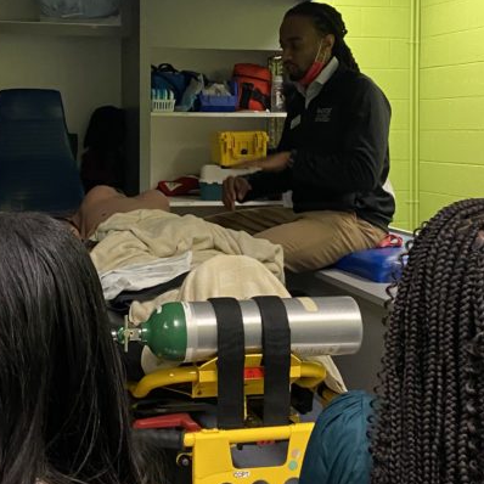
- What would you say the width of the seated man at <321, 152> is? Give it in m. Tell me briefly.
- For the seated man at <321, 152>, the width is 0.56 meters.
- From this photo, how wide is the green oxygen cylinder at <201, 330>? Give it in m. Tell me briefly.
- Width-wise, the green oxygen cylinder at <201, 330> comes in at 0.12 meters.
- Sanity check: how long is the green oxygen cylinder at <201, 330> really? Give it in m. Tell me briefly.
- The longest visible dimension of the green oxygen cylinder at <201, 330> is 0.56 meters.
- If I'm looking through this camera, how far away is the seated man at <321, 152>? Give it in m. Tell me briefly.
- The range from the camera to the seated man at <321, 152> is 3.70 meters.
